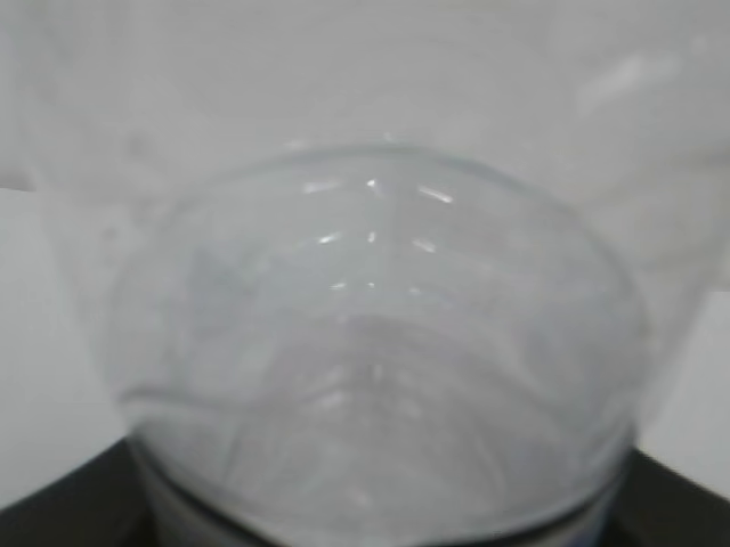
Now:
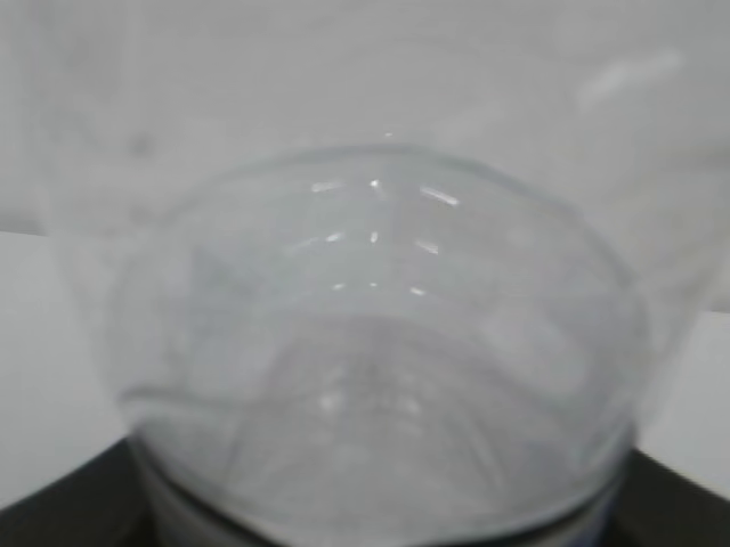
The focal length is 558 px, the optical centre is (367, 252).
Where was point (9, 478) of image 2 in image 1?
[41, 394]
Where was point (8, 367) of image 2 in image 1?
[36, 305]
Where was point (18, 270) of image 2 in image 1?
[41, 223]
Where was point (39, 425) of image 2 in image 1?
[65, 353]
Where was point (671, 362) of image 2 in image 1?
[622, 325]
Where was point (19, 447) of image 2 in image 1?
[49, 370]
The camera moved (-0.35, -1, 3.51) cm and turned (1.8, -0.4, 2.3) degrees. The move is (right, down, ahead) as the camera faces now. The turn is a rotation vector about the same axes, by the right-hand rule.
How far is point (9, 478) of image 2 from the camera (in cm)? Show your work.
Match in image 1: (41, 394)
Lens distortion: small
With the camera's turn undone = (41, 394) rotated by (-1.8, 0.4, -2.3) degrees = (50, 425)
Shift in y = 425 − 478 = -53 px
Pixels from centre = 425 − 252 = 173 px
Depth = (focal length × move down − pixels from centre × move ahead) / shift = (558 × (-1) − 173 × 3.51) / (-53) = (-558 − 607.23) / (-53) = -1165.23 / (-53) = 22.0 cm
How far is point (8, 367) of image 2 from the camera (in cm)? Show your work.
Match in image 1: (36, 305)
Lens distortion: small
With the camera's turn undone = (36, 305) rotated by (-1.8, 0.4, -2.3) degrees = (43, 336)
Shift in x = 43 − 8 = 35 px
Pixels from centre = 43 − 367 = -324 px
Depth = (focal length × move right − pixels from centre × move ahead) / shift = (558 × (-0.35) − (-324) × 3.51) / 35 = (-195.3 − (-1137.24)) / 35 = 941.94 / 35 = 26.9 cm
